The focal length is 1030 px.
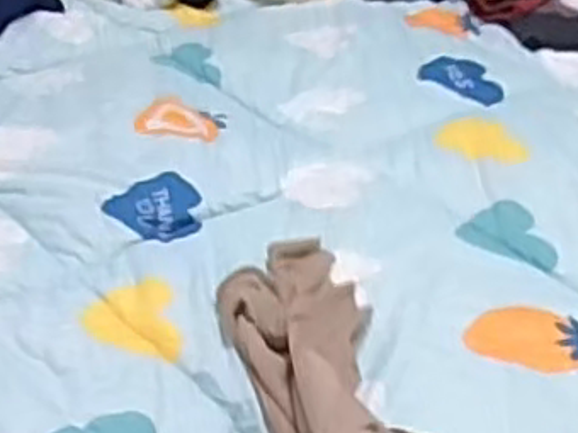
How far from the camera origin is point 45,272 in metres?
0.773

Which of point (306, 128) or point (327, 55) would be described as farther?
point (327, 55)

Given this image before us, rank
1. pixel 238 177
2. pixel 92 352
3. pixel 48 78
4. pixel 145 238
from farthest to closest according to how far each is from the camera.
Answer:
pixel 48 78 → pixel 238 177 → pixel 145 238 → pixel 92 352

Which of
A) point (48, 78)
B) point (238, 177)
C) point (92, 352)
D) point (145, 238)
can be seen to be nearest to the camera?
point (92, 352)

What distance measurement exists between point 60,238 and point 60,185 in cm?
6.4

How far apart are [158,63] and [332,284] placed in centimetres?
39.7

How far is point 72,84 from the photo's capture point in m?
1.006

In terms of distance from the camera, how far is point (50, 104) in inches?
37.88

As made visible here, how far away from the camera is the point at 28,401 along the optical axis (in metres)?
0.645

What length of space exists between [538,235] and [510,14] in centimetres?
42.5

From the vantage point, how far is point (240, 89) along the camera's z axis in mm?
1044

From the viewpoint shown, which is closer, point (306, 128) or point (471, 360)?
point (471, 360)

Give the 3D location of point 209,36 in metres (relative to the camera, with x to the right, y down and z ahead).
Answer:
(-0.086, -0.193, 1.126)

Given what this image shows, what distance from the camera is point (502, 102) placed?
3.500 feet

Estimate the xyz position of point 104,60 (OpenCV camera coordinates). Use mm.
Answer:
(-190, -161, 1060)

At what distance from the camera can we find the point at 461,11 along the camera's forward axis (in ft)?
4.140

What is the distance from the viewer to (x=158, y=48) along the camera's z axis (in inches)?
43.35

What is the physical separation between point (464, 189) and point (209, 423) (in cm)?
36.2

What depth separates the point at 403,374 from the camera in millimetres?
699

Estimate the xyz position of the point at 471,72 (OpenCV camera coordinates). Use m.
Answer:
(0.185, -0.147, 1.109)

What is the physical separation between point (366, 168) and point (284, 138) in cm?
8.3

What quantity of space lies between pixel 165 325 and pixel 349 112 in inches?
14.49

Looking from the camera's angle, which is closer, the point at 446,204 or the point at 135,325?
the point at 135,325
